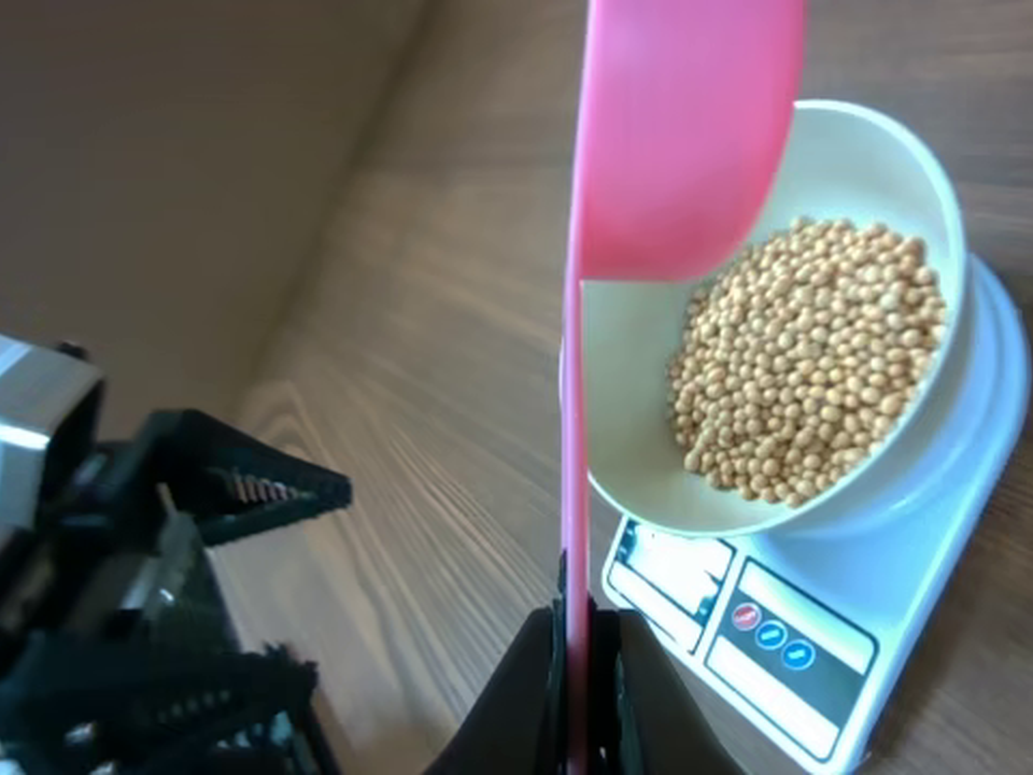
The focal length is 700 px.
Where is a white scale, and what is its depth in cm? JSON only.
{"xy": [790, 612], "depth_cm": 28.8}
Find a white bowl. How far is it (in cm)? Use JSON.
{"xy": [861, 173], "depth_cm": 26.0}
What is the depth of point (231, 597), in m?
0.757
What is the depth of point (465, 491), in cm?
50.9
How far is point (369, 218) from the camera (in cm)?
80.5
